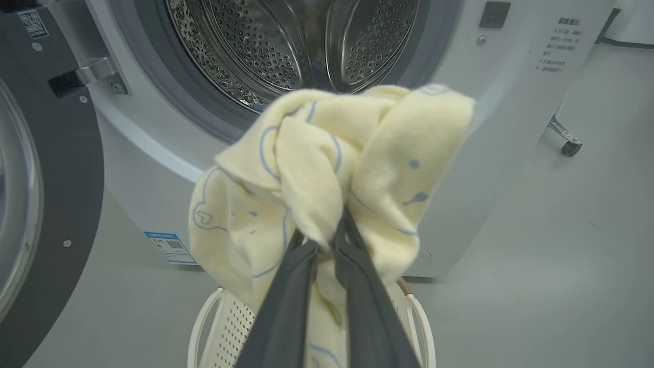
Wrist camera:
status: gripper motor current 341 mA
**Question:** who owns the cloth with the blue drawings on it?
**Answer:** can't tell from the photo

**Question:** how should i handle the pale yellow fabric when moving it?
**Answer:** grip a thick bunched part firmly and keep the loose ends from snagging on anything.

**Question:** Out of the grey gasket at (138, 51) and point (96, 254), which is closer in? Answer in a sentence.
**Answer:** The grey gasket at (138, 51) is closer.

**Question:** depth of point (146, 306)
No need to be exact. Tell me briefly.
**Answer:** Around 20 in.

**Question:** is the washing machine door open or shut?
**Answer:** open

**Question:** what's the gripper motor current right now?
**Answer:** the gripper motor current is 341 mA.

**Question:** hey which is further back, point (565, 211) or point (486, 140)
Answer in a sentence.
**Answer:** It's point (565, 211).

